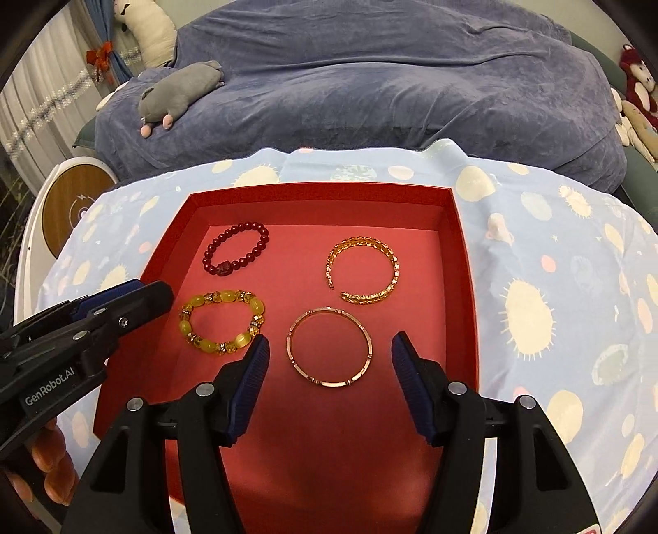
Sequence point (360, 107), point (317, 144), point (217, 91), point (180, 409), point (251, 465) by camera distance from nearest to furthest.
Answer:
point (180, 409) → point (251, 465) → point (360, 107) → point (317, 144) → point (217, 91)

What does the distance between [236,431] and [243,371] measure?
0.082ft

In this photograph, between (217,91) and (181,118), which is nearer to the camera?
(181,118)

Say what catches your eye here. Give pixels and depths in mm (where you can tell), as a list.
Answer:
- pale blue cloth (575, 267)
- rose-gold bangle (329, 347)
- yellow bead bracelet (222, 323)
- red tray (456, 232): 157 mm
- dark red bead bracelet (236, 251)
- gold cuff (364, 269): 200 mm

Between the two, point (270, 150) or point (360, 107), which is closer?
point (270, 150)

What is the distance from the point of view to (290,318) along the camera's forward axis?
0.613 ft

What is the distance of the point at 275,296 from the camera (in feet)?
0.650

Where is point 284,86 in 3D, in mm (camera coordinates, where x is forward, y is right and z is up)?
(656, -149, 621)

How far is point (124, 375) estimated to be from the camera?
0.144 meters

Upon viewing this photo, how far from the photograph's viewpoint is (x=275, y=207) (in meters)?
0.220

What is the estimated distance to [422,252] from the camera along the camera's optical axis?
0.200 m

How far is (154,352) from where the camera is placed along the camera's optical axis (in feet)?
0.592

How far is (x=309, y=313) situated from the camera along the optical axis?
0.185 m

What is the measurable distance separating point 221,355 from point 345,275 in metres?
0.115

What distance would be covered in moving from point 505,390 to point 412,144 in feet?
2.256

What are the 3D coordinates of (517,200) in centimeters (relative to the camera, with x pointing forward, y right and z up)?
(22.3, 21.3, 8.6)

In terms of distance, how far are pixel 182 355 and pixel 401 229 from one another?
21.6 cm

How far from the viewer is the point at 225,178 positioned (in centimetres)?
30.6
